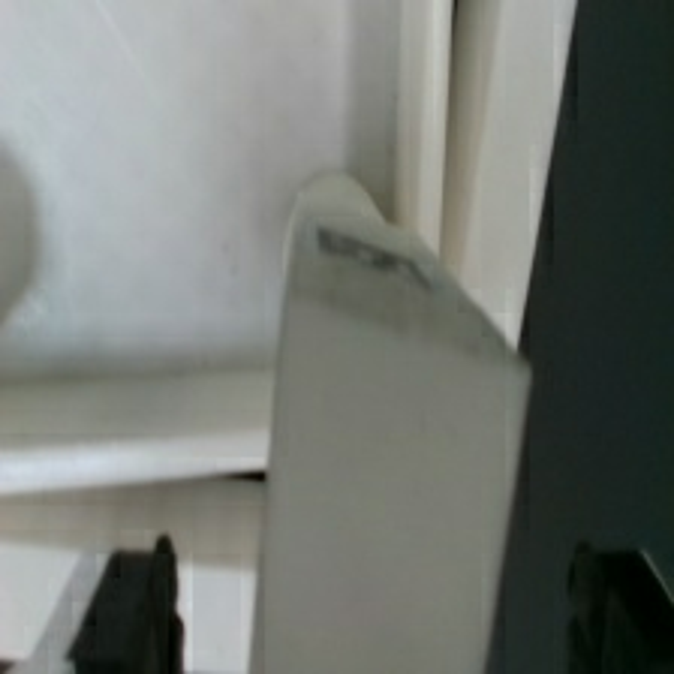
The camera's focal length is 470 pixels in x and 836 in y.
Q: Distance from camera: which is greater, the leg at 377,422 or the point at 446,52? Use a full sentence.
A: Of the leg at 377,422 and the point at 446,52, the more distant from the viewpoint is the point at 446,52.
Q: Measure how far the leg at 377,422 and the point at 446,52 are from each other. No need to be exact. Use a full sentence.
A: Taking depth into account, the leg at 377,422 and the point at 446,52 are 9 centimetres apart.
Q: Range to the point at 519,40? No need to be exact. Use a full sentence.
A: From the viewpoint of this photo, the point at 519,40 is 12 centimetres away.
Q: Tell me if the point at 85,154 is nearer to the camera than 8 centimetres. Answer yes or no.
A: no
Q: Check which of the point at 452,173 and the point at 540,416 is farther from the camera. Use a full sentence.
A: Of the point at 452,173 and the point at 540,416, the more distant from the viewpoint is the point at 540,416.
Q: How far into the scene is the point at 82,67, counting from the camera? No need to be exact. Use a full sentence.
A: From where the picture was taken, the point at 82,67 is about 13 centimetres away.
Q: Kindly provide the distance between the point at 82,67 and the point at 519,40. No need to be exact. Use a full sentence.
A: In the real scene, the point at 82,67 and the point at 519,40 are separated by 12 centimetres, point to point.
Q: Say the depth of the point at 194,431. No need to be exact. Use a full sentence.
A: The depth of the point at 194,431 is 13 centimetres.
